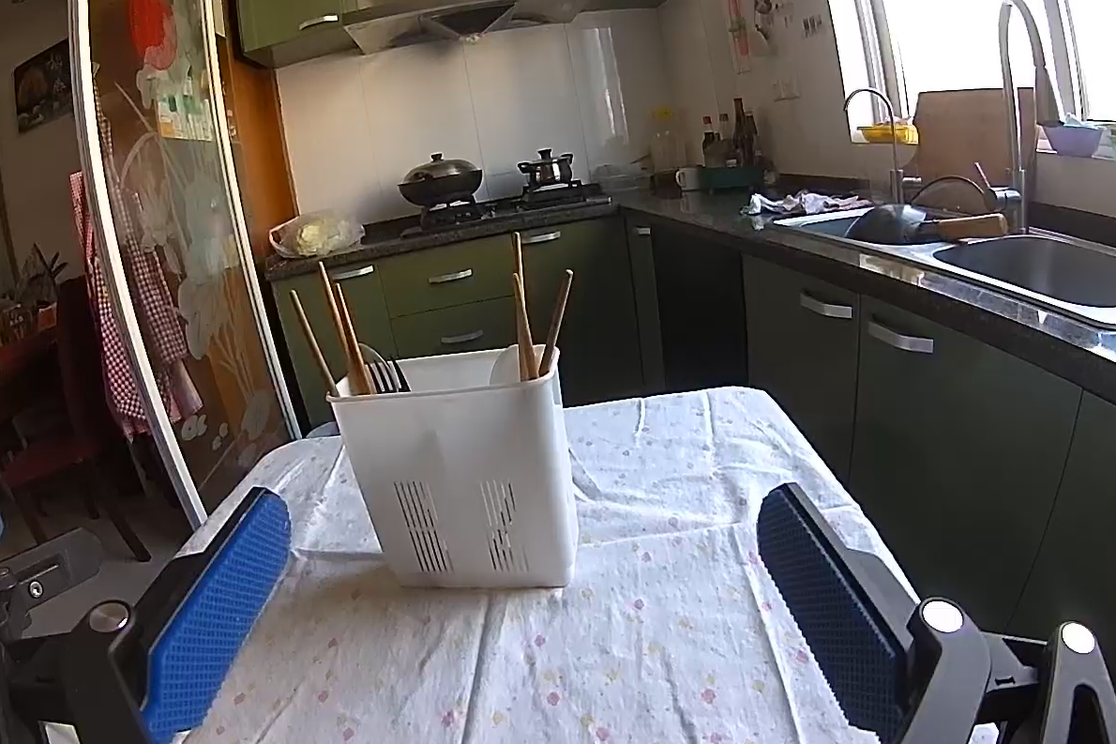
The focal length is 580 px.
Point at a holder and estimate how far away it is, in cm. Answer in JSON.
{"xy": [470, 478], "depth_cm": 35.3}
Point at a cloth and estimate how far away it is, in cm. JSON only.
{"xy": [569, 729], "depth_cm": 26.0}
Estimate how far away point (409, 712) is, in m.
0.28
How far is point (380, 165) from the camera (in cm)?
240.9
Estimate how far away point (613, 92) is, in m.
2.42
